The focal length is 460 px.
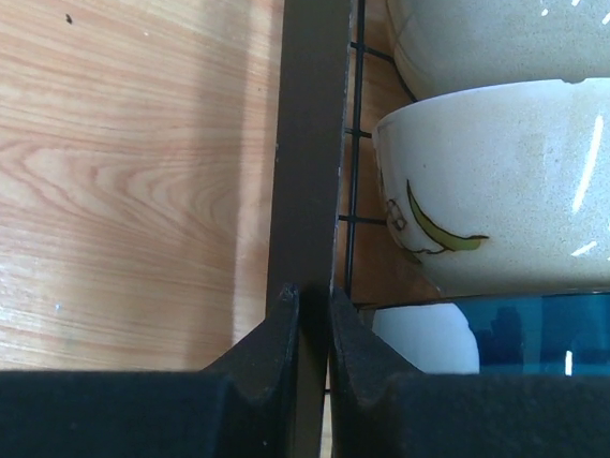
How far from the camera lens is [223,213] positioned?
0.193 m

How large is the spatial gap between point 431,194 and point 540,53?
0.180 feet

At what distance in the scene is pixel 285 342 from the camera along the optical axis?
0.314 ft

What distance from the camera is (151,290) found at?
0.594ft

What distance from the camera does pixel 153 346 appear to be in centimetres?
18.2

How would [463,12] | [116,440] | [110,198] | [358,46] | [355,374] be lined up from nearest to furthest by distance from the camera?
[116,440] < [355,374] < [463,12] < [110,198] < [358,46]

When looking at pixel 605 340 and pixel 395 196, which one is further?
pixel 395 196

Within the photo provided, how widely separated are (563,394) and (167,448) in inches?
1.11

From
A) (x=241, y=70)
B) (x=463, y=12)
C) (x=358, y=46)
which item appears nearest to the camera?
(x=463, y=12)

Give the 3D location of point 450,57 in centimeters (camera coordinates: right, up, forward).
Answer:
(4.8, 5.7, 15.3)

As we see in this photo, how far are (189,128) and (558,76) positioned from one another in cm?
13.3

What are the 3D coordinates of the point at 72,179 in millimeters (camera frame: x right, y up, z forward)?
(-84, 18, 169)

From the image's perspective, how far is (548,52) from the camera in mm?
139

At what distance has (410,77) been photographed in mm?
175

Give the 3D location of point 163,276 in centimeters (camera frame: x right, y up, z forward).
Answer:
(-5.6, -1.9, 18.3)

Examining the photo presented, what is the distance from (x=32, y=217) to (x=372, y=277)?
144mm

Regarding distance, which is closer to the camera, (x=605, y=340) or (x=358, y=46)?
(x=605, y=340)

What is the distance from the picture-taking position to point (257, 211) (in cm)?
19.9

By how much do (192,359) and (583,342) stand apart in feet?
0.460

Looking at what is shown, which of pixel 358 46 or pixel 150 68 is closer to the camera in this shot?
pixel 150 68

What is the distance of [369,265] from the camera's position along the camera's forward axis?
223 mm

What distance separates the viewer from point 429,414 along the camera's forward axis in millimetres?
32

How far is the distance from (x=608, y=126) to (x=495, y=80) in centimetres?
4.1
